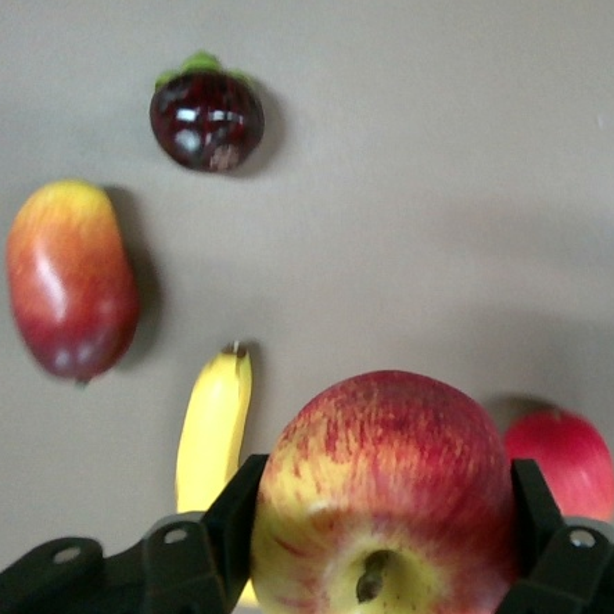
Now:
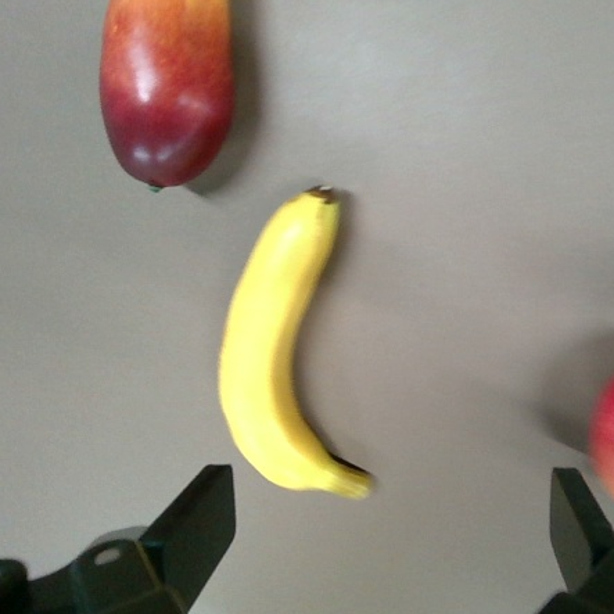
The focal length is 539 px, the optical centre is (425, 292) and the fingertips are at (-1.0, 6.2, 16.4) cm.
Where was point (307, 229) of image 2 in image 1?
[229, 384]
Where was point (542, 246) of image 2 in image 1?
[425, 344]
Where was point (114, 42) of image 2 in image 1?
[22, 279]
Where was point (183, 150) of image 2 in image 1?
[102, 346]
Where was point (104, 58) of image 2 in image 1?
[14, 293]
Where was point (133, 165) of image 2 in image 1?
[60, 370]
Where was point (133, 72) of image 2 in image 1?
[46, 299]
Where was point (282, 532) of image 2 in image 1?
out of view
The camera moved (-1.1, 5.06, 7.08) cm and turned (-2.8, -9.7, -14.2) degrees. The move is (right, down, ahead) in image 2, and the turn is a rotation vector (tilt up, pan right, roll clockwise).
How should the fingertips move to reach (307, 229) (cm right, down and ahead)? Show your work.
Match in image 1: (229, 384)
Lens distortion: small
With the camera's turn undone = (229, 384) rotated by (2.8, 9.7, 14.2) degrees = (315, 316)
Disparity in y = 316 - 229 = 87 px
Pixels from centre = 316 - 292 = 24 px
Depth = (focal length * move down - pixels from centre * move ahead) / disparity = (539 * 5.06 - 24 * 7.08) / 87 = (2727.34 - 169.92) / 87 = 2557.42 / 87 = 29.4 cm
Right of the camera = (x - centre x) * depth / focal length = (307 - 425) * 29.4 / 539 = -6.4 cm
Down from the camera = (y - centre y) * depth / focal length = (229 - 292) * 29.4 / 539 = -3.4 cm
Offset = (right, down, depth) - fingertips = (-6.4, -3.4, 29.4) - (-1.0, 6.2, 16.4) = (-5.4, -9.6, 13.0) cm
Is that point where the fingertips would close? no
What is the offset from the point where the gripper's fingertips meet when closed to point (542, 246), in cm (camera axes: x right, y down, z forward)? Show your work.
Match in image 1: (425, 344)
Lens distortion: small
With the camera's turn undone = (425, 344) rotated by (2.8, 9.7, 14.2) degrees = (506, 328)
Disparity in y = 328 - 246 = 82 px
Pixels from centre = 328 - 292 = 36 px
Depth = (focal length * move down - pixels from centre * move ahead) / disparity = (539 * 5.06 - 36 * 7.08) / 82 = (2727.34 - 254.88) / 82 = 2472.46 / 82 = 30.2 cm
Right of the camera = (x - centre x) * depth / focal length = (542 - 425) * 30.2 / 539 = 6.6 cm
Down from the camera = (y - centre y) * depth / focal length = (246 - 292) * 30.2 / 539 = -2.6 cm
Offset = (right, down, depth) - fingertips = (6.6, -2.6, 30.2) - (-1.0, 6.2, 16.4) = (7.6, -8.8, 13.8) cm
Is that point where the fingertips would close? no
